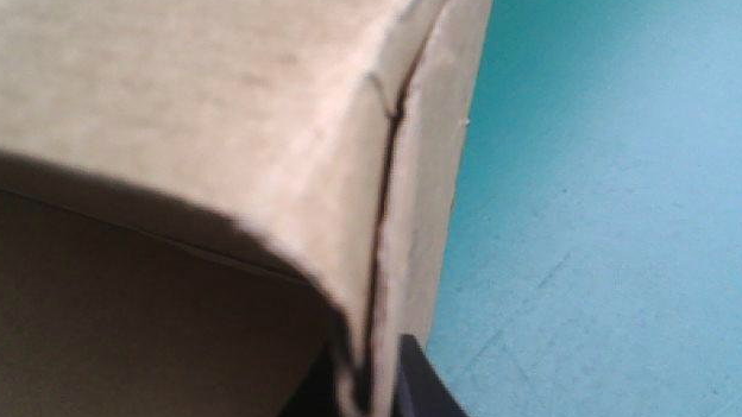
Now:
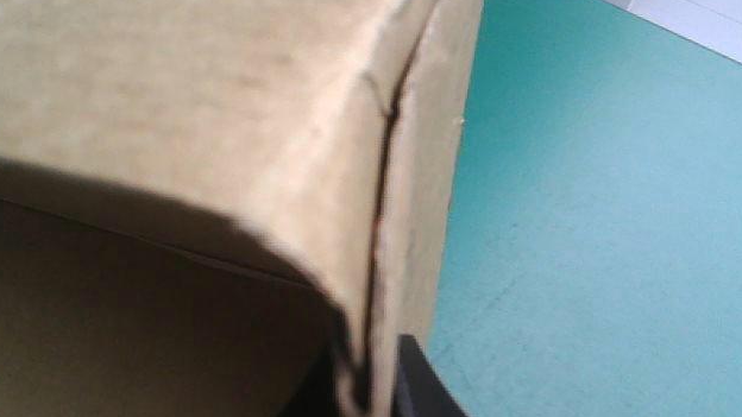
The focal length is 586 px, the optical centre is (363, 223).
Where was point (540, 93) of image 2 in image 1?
[583, 41]
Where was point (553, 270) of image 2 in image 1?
[613, 239]
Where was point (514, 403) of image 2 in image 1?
[579, 395]
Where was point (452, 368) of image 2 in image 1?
[504, 358]
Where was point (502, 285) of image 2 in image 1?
[555, 259]
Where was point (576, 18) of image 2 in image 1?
out of view
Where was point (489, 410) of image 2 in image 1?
[550, 404]
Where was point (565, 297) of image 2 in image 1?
[630, 269]
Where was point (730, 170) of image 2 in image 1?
out of view
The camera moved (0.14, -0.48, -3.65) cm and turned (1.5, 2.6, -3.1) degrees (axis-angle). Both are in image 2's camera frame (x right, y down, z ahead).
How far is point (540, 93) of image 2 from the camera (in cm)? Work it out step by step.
Match in image 1: (583, 41)
Lens distortion: small
With the camera's turn undone = (583, 41) rotated by (-1.5, -2.6, 3.1) degrees = (560, 72)
Disparity in y = 72 − 93 = -21 px
Pixels from centre = 72 − 223 = -151 px
Depth = (focal length × move down − pixels from centre × move ahead) ÷ disparity = (586 × (-0.48) − (-151) × (-3.65)) ÷ (-21) = (-281.28 − 551.15) ÷ (-21) = -832.43 ÷ (-21) = 39.6 cm
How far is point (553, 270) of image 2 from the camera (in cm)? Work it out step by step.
Match in image 1: (613, 239)
Lens distortion: small
With the camera's turn undone = (613, 239) rotated by (-1.5, -2.6, 3.1) degrees = (581, 267)
Disparity in x = 581 − 553 = 28 px
Pixels from centre = 581 − 363 = 218 px
Depth = (focal length × move right − pixels from centre × move ahead) ÷ disparity = (586 × 0.14 − 218 × (-3.65)) ÷ 28 = (82.04 − (-795.7)) ÷ 28 = 877.74 ÷ 28 = 31.3 cm
